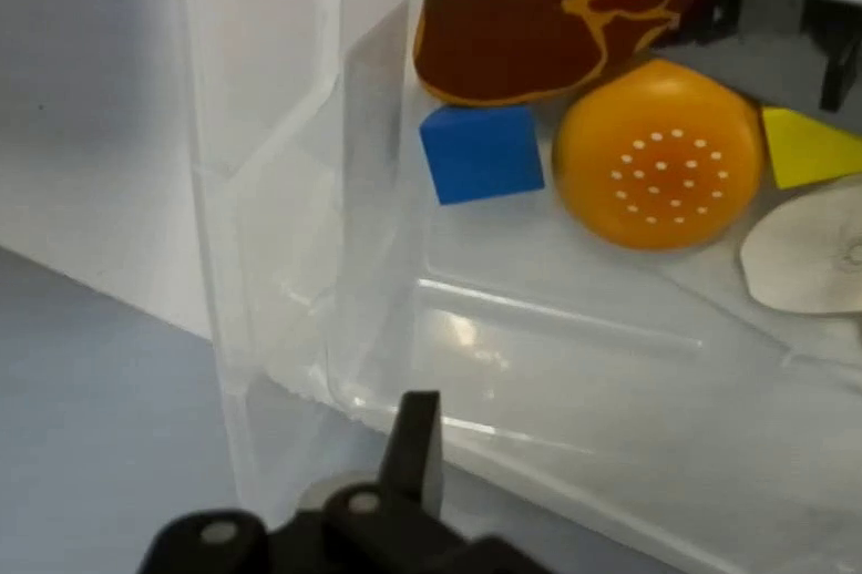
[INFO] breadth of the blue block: 0.04 m.
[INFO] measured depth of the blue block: 0.27 m.
